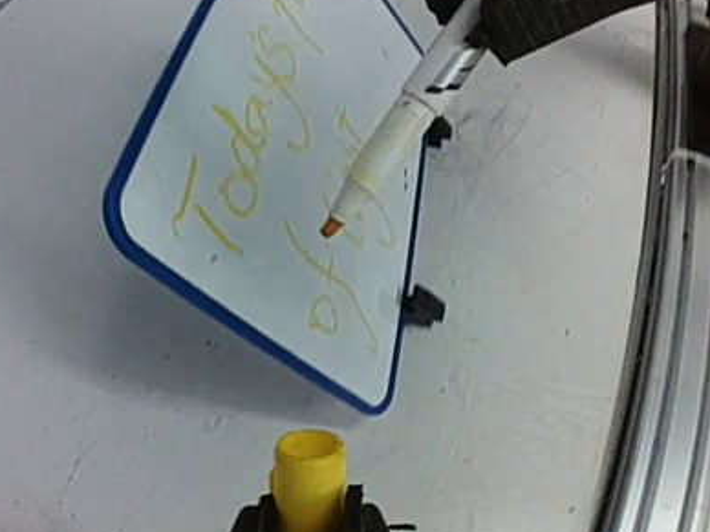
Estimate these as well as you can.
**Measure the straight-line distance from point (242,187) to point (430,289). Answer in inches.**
Roughly 7.2 inches in a straight line.

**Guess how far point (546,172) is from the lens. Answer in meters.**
Looks like 0.483 meters.

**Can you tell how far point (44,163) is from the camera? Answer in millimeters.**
Somewhere near 476 millimeters.

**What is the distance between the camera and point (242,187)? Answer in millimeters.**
About 283 millimeters.

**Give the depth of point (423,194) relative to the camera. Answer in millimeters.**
Looks like 468 millimeters.

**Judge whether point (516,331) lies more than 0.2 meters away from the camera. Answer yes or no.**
yes

